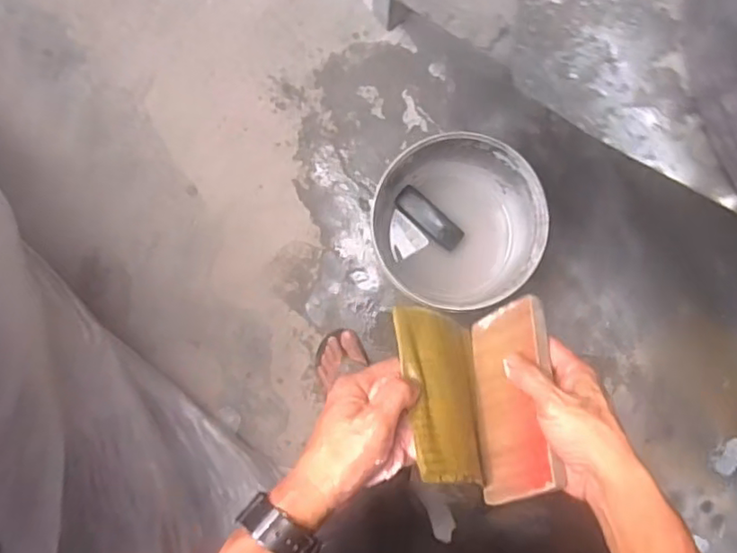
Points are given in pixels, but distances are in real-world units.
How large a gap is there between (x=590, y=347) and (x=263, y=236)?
74.9 centimetres

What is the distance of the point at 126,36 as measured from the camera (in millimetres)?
1321

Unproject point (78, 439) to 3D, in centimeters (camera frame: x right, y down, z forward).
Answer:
(-44.7, 25.7, 102.9)

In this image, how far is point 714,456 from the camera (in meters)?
1.244

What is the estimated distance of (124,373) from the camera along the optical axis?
116.9 centimetres

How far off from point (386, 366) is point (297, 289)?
85.0 centimetres

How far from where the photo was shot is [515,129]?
50.22 inches

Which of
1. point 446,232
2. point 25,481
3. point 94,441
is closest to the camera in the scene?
point 25,481

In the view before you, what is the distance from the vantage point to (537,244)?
0.997 m

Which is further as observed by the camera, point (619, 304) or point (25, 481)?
point (619, 304)

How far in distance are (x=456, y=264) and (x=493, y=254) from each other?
0.260 ft

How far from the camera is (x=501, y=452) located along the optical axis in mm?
482

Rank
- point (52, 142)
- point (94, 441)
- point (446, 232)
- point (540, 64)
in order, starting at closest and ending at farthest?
point (540, 64), point (94, 441), point (446, 232), point (52, 142)

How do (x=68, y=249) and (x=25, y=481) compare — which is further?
(x=68, y=249)

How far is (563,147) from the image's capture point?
124.7 cm

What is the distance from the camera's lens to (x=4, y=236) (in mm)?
955

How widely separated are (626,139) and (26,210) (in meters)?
1.165

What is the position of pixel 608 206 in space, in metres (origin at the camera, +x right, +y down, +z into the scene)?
(0.530, -0.155, 1.260)

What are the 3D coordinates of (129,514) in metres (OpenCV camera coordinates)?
(-0.345, 0.354, 0.955)

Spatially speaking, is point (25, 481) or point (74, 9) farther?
point (74, 9)

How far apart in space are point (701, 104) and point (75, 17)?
1.261 meters

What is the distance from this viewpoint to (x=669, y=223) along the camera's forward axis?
1256 millimetres

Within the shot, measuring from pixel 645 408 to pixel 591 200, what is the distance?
1.551 ft
